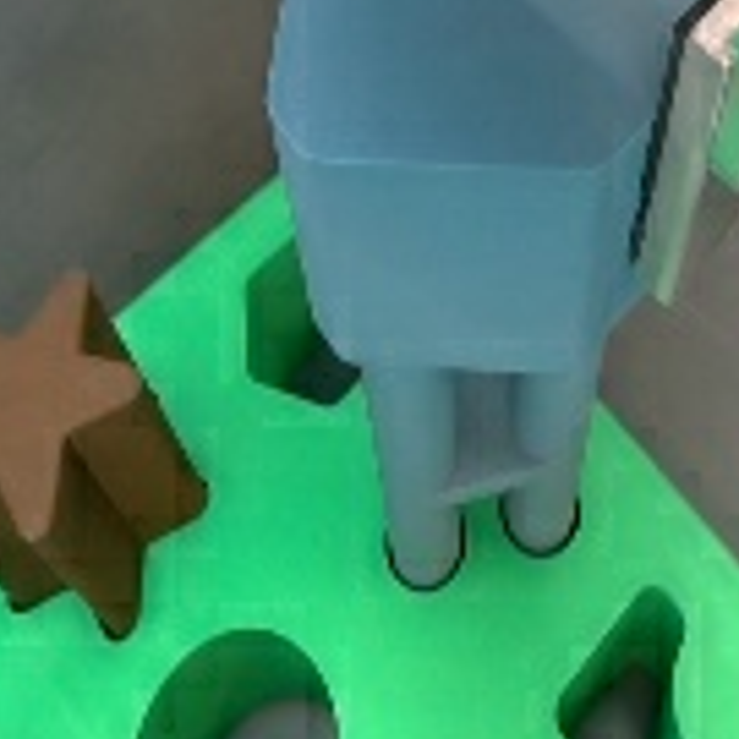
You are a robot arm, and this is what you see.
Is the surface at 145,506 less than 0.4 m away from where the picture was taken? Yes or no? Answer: Yes.
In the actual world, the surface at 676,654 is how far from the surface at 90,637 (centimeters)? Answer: 15.4 cm.
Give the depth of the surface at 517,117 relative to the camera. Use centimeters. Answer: 13.4 cm.
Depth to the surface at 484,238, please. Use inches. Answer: 5.7 in.
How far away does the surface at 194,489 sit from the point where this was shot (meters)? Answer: 0.240 m.
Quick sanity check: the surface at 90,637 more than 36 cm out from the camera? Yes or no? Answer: No.
